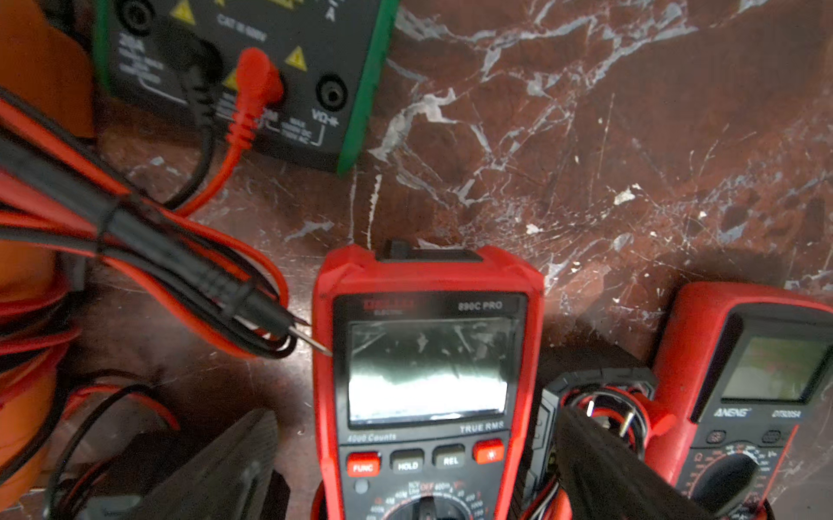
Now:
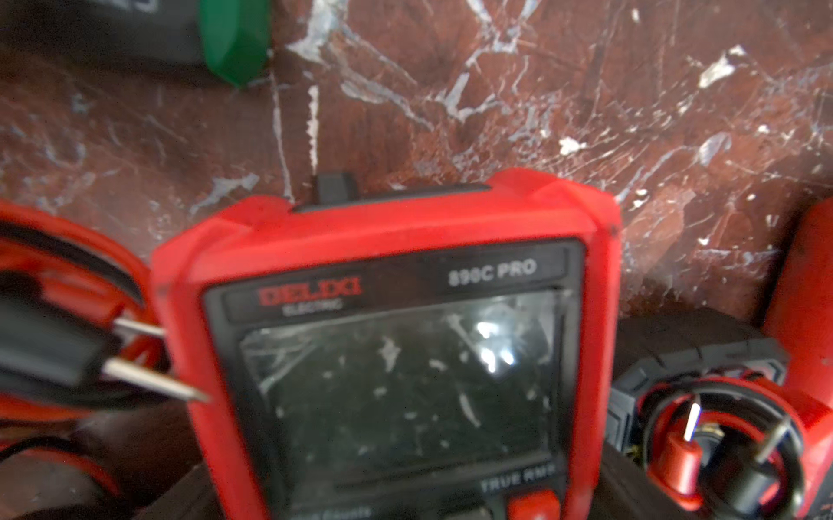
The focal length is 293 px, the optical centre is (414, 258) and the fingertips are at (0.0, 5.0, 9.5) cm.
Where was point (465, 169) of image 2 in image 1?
[466, 235]
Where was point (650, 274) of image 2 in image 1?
[580, 318]
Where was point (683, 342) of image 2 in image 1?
[593, 364]
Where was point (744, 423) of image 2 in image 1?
[619, 415]
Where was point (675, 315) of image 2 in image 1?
[594, 348]
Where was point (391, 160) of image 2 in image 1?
[420, 224]
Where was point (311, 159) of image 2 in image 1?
[369, 217]
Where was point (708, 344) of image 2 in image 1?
[607, 367]
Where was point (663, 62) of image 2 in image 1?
[592, 187]
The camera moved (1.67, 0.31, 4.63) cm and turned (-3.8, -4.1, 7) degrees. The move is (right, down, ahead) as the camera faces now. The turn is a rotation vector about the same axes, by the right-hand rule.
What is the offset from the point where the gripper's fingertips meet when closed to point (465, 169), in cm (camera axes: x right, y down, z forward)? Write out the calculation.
Same point in image 1: (466, 235)
Lens distortion: small
Corrected for the turn = (466, 235) rotated by (3.8, 4.1, -7) degrees = (484, 207)
Shift in y = 207 − 169 = 38 px
Pixels from centre = 207 − 258 = -51 px
Depth = (focal length × move down − pixels from centre × move ahead) ÷ shift = (293 × 0.31 − (-51) × 4.63) ÷ 38 = (90.83 − (-236.13)) ÷ 38 = 326.96 ÷ 38 = 8.6 cm
Right of the camera = (x − centre x) × depth ÷ focal length = (465 − 414) × 8.6 ÷ 293 = 1.5 cm
Down from the camera = (y − centre y) × depth ÷ focal length = (169 − 258) × 8.6 ÷ 293 = -2.6 cm
From the fingertips = (right, down, depth) − fingertips = (1.5, -2.6, 8.6) − (0.0, 5.0, 9.5) = (1.5, -7.6, -0.9) cm
Between the fingers? no
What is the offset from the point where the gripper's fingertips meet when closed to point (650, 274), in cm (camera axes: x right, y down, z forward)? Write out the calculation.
Same point in image 1: (580, 318)
Lens distortion: small
Corrected for the turn = (580, 318) rotated by (3.8, 4.1, -7) degrees = (612, 278)
Shift in x = 612 − 650 = -38 px
Pixels from centre = 612 − 414 = 198 px
Depth = (focal length × move right − pixels from centre × move ahead) ÷ shift = (293 × 1.67 − 198 × 4.63) ÷ (-38) = (489.31 − 916.74) ÷ (-38) = -427.43 ÷ (-38) = 11.2 cm
Right of the camera = (x − centre x) × depth ÷ focal length = (650 − 414) × 11.2 ÷ 293 = 9.0 cm
Down from the camera = (y − centre y) × depth ÷ focal length = (274 − 258) × 11.2 ÷ 293 = 0.6 cm
From the fingertips = (right, down, depth) − fingertips = (9.0, 0.6, 11.2) − (0.0, 5.0, 9.5) = (9.0, -4.4, 1.7) cm
Between the fingers? no
